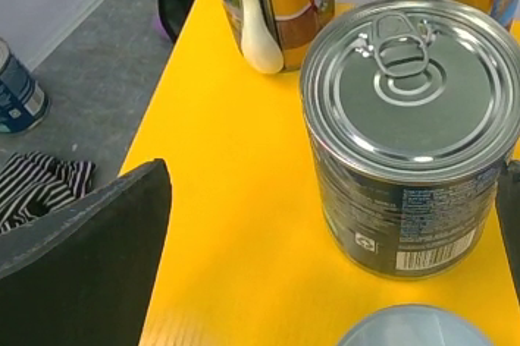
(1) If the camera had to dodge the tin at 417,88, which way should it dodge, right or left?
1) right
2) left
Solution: 2) left
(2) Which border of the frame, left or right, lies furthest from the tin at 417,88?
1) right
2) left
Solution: 2) left
